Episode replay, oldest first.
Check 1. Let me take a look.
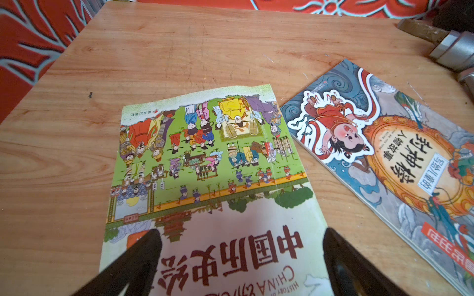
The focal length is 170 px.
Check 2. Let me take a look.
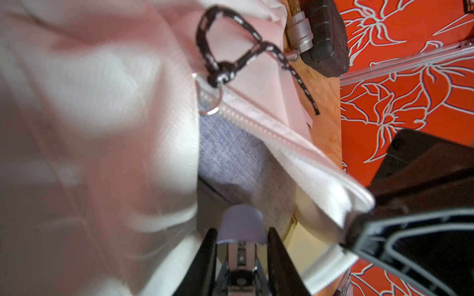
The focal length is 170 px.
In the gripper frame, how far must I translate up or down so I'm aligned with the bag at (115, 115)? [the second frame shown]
0.066 m up
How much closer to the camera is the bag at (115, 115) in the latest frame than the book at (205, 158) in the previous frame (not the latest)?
0.104 m
